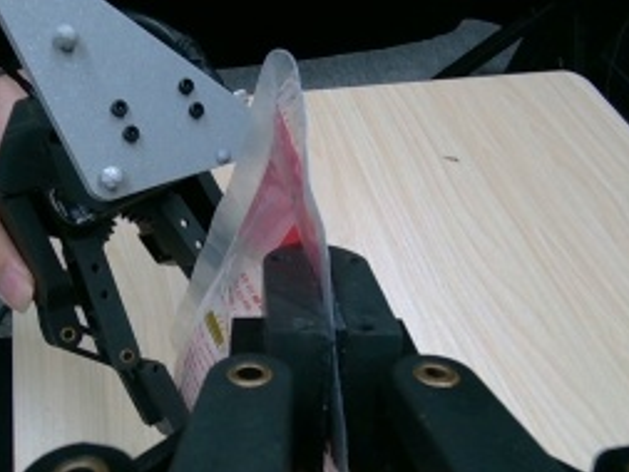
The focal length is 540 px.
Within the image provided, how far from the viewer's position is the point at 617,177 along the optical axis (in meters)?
0.534

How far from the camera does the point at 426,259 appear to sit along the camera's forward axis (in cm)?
43.4

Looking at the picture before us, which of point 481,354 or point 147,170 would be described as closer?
point 147,170

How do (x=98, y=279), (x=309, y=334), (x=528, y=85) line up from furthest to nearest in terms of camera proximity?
1. (x=528, y=85)
2. (x=98, y=279)
3. (x=309, y=334)

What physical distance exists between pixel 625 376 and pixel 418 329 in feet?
0.494

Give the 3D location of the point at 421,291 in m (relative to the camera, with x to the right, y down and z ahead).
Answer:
(0.079, 0.042, 0.414)

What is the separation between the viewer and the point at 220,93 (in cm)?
15.6

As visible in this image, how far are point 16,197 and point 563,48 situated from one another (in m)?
1.534

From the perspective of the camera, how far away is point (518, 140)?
543 mm

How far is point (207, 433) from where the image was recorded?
0.058 metres

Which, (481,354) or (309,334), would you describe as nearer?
(309,334)

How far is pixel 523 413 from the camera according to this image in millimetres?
369

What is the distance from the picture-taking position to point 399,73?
5.220 feet

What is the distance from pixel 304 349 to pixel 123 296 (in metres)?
0.318

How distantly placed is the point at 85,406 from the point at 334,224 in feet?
0.749

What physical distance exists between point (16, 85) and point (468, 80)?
48.7cm

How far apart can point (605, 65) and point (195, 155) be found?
1.579 m

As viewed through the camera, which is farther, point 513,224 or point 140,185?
point 513,224

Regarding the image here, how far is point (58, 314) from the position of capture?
0.597 ft

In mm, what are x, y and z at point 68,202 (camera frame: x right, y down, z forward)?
(-82, -11, 173)

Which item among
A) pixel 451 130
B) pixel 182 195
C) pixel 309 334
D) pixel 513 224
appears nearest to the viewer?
pixel 309 334

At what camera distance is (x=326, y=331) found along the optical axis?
80mm

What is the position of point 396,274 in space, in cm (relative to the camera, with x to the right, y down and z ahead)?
(6.1, 3.0, 42.0)
